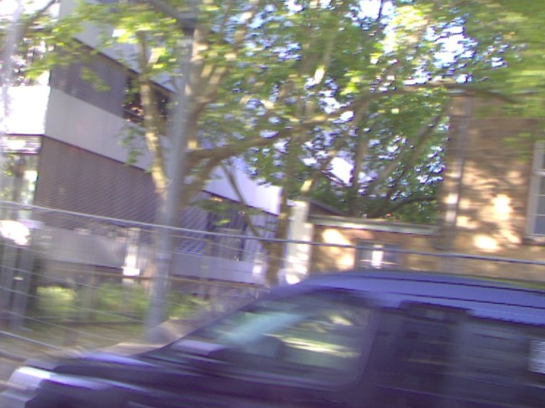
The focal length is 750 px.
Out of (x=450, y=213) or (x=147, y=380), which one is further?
(x=450, y=213)

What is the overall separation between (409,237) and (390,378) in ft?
65.0

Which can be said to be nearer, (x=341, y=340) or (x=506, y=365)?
(x=506, y=365)

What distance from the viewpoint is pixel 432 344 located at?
4.00 meters

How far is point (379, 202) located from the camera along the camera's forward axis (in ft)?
127

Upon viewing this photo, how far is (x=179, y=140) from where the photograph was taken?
1037 cm

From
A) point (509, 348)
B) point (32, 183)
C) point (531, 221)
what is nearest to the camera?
point (509, 348)

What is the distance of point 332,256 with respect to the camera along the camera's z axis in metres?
24.3

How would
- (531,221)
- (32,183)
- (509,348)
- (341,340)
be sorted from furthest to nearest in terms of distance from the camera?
(32,183) → (531,221) → (341,340) → (509,348)

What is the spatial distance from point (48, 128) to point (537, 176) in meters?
15.9

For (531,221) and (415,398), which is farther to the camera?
(531,221)

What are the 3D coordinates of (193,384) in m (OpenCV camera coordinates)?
(-0.45, 0.98, 4.15)

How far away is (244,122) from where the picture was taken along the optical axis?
24.7 m

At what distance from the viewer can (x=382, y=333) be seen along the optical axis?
4.02m

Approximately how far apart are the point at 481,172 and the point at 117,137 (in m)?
11.8

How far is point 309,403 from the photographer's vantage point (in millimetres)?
3964

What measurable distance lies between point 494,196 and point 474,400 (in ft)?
64.6

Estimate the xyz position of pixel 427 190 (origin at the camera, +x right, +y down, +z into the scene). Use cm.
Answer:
(692, -55, 3610)

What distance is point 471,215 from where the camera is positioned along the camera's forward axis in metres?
22.9

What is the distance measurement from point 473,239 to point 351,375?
64.1ft

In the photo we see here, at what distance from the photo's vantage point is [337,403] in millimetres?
3958

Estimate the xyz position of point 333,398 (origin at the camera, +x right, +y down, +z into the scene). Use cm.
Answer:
(31, 98, 394)

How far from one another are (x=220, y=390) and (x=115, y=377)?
63 cm
